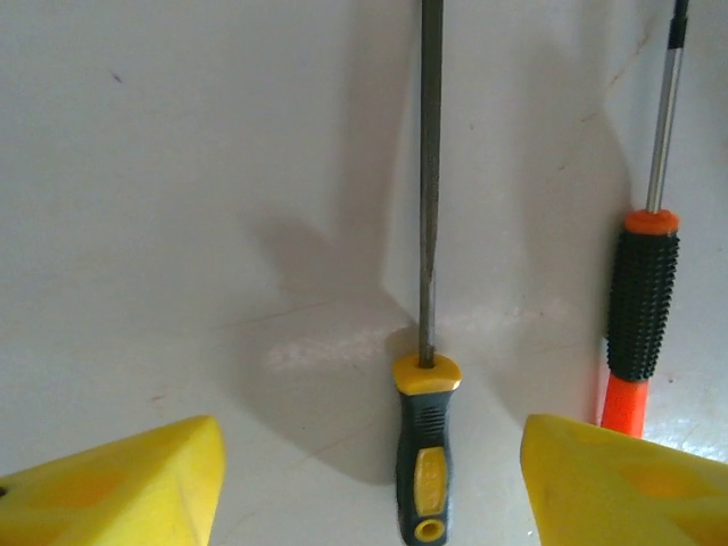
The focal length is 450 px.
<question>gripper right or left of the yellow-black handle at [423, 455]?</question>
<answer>Left</answer>
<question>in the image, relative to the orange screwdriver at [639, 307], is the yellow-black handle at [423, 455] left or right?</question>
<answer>Left</answer>
